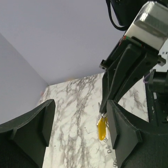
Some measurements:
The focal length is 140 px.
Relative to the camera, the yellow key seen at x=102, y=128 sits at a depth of 25.2 cm.
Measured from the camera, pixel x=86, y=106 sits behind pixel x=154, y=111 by 19.2 cm.
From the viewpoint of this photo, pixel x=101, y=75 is 84.6 cm away.
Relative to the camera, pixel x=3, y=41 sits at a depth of 82.9 cm.
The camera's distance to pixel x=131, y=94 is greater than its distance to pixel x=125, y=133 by 54.8 cm.
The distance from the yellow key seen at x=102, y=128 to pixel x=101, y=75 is 61.2 cm.
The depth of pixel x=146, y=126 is 7.5 cm.
